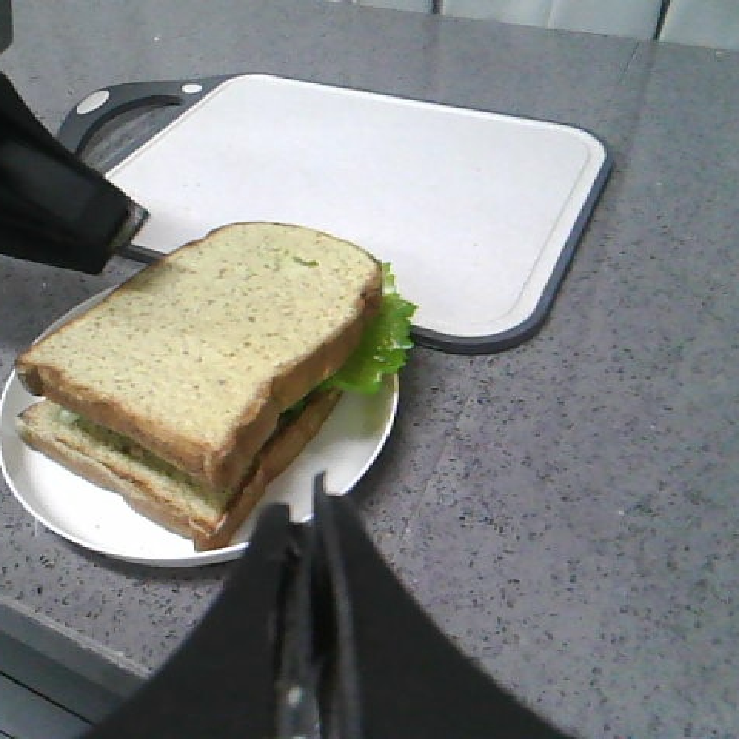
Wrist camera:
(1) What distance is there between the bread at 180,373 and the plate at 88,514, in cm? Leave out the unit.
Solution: 8.0
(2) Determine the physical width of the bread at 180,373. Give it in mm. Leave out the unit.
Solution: 110
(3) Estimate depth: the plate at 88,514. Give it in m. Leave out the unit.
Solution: 0.324
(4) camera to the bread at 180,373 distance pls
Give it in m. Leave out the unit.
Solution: 0.296
